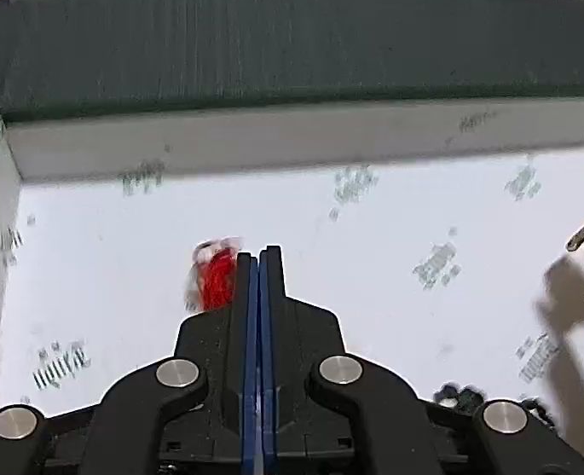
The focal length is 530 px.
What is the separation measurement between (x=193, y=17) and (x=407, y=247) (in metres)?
0.19

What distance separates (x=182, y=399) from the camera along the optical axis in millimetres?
78

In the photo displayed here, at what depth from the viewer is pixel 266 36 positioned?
266 mm

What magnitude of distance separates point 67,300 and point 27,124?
0.06 metres

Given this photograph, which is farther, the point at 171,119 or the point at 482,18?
the point at 482,18

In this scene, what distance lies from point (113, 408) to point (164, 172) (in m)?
0.12

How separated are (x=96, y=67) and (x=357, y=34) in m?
0.14

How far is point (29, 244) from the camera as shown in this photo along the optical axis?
16.2 cm

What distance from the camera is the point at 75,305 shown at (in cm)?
15.3

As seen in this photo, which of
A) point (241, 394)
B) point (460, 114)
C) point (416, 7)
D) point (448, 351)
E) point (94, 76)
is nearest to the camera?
point (241, 394)

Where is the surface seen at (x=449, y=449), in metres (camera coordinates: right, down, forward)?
(0.025, 0.034, 0.076)

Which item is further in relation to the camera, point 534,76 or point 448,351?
point 534,76

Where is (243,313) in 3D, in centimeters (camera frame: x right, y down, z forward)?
(-0.9, 1.5, 10.0)

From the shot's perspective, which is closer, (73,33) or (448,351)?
(448,351)

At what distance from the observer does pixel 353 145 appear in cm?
18.7

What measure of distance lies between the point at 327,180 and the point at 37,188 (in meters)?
0.11

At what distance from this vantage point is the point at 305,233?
0.580 ft

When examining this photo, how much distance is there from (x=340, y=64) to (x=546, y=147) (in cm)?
11.2

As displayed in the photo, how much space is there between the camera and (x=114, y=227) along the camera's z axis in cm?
17.0

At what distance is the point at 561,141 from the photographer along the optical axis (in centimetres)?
20.7

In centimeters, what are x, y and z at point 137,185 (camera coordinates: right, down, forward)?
(-5.5, -1.8, 17.9)

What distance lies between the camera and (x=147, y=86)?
232mm

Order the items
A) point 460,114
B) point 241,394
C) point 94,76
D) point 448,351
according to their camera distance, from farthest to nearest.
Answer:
point 94,76
point 460,114
point 448,351
point 241,394
